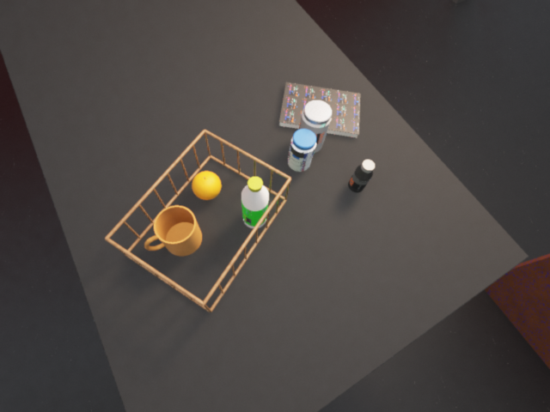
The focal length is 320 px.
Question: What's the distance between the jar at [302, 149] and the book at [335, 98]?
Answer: Just about 297 millimetres.

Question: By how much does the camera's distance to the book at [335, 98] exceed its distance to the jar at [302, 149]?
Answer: 191 millimetres farther.

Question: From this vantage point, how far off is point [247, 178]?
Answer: Close to 852 millimetres.

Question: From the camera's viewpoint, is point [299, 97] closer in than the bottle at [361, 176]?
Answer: No.

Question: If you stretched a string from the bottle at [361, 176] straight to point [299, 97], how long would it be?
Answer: I get 342 millimetres.

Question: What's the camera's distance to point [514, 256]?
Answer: Maybe 815 millimetres.

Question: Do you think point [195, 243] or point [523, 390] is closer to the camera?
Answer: That's point [195, 243].

